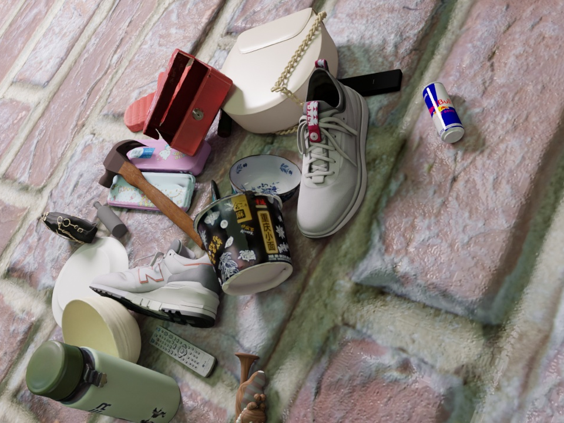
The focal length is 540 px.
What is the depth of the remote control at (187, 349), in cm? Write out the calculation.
Edge pixels: (152, 333), (213, 369)
Real span across the view ≈ 10.8 cm
Apparent span = √((213 − 152)² + (369 − 333)²) = 71 px
Distance = focal length × real span ÷ apparent span = 540 × 10.8 ÷ 71 = 82.1 cm
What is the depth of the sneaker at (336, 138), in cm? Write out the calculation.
Edge pixels: (325, 59), (321, 237)
Real span across the view ≈ 26.0 cm
Apparent span = √((325 − 321)² + (237 − 59)²) = 178 px
Distance = focal length × real span ÷ apparent span = 540 × 26.0 ÷ 178 = 78.9 cm
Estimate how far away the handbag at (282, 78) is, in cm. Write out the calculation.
Edge pixels: (283, 16), (283, 134)
Real span across the view ≈ 20.3 cm
Apparent span = 134 − 16 = 118 px
Distance = focal length × real span ÷ apparent span = 540 × 20.3 ÷ 118 = 92.9 cm
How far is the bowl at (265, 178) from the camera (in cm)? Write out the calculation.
Edge pixels: (229, 169), (300, 182)
Real span across the view ≈ 11.3 cm
Apparent span = √((300 − 229)² + (182 − 169)²) = 72 px
Distance = focal length × real span ÷ apparent span = 540 × 11.3 ÷ 72 = 84.8 cm
